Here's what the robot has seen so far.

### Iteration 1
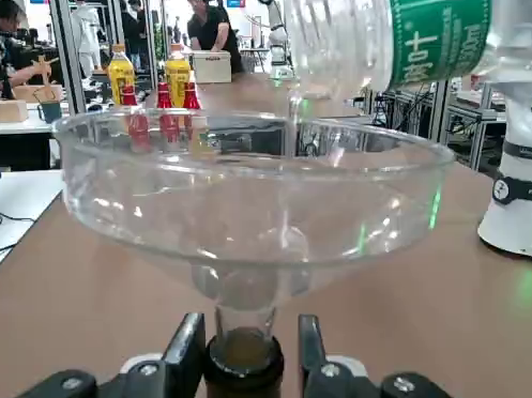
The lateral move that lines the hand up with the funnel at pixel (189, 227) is 0.01 m left.

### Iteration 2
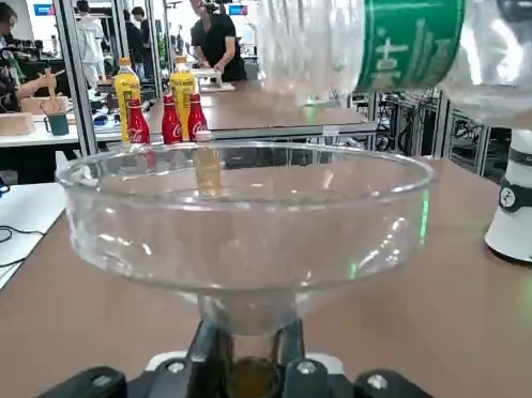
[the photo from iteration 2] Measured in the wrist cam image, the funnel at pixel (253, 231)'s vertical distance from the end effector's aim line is 0.05 m up.
